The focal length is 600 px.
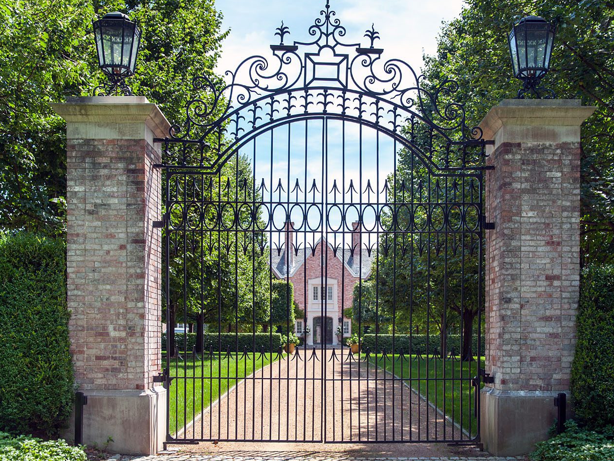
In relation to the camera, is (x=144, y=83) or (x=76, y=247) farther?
(x=144, y=83)

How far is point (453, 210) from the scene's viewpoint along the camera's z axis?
492 inches

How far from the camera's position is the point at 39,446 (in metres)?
6.25

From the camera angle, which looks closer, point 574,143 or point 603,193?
point 574,143

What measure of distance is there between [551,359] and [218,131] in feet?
16.1

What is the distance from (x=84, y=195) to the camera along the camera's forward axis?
7058 millimetres

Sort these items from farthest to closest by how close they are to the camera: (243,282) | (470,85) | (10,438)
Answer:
(243,282)
(470,85)
(10,438)

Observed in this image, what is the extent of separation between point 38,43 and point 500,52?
7276mm

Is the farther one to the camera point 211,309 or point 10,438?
point 211,309

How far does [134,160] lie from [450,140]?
3.86 meters

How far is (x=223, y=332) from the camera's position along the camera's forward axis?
1287 inches

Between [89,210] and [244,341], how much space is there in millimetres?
22019

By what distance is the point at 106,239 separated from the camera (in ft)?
23.1

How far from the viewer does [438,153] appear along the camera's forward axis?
12382 mm

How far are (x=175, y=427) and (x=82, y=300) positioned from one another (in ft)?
7.97

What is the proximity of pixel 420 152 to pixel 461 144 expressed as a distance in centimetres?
52

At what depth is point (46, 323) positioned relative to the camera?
6880mm

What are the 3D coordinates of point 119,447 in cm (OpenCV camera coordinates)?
(-214, 247, 692)

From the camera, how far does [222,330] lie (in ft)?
113

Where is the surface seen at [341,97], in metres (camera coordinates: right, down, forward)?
(0.45, -1.70, 7.66)

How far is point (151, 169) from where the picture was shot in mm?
7431

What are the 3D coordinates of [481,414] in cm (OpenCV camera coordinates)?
(217, 228, 742)

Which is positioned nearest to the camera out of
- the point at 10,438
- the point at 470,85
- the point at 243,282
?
the point at 10,438
